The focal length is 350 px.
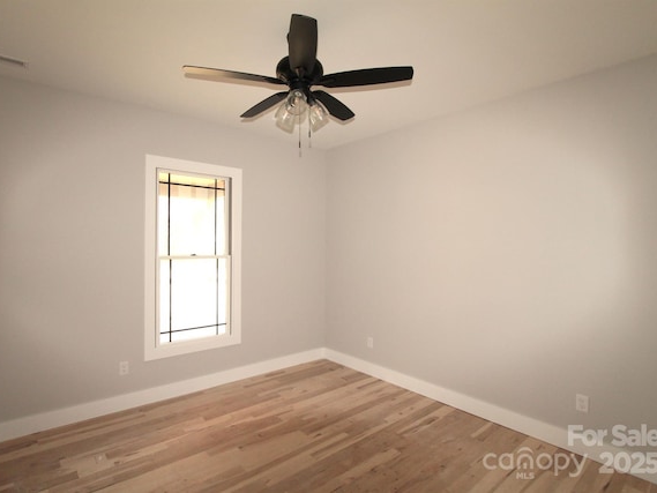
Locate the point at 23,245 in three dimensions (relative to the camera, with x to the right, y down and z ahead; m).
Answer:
(-2.34, -0.01, 2.61)

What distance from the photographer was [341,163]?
4417 millimetres

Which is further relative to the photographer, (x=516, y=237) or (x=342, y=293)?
(x=342, y=293)

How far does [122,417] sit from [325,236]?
114 inches

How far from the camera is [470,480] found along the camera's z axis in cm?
226

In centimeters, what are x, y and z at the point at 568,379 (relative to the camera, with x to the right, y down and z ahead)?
(176, 98, 263)

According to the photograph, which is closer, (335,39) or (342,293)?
(335,39)

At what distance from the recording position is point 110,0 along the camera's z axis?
176cm

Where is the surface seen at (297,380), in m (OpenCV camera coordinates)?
(-0.35, 1.47, 3.83)

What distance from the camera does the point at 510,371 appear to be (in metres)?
2.93

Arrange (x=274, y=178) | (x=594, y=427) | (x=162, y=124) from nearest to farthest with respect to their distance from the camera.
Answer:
1. (x=594, y=427)
2. (x=162, y=124)
3. (x=274, y=178)

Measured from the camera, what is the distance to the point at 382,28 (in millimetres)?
2010

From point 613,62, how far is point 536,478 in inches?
110

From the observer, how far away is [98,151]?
294cm

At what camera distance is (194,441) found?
2.60 meters

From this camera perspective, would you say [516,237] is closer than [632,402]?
No

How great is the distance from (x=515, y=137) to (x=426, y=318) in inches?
71.1

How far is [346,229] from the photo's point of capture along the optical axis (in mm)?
4361

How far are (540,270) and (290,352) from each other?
2825mm

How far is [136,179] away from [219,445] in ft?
7.72

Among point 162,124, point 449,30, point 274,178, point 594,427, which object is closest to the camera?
point 449,30

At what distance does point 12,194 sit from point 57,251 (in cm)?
51

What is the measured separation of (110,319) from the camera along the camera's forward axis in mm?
2996
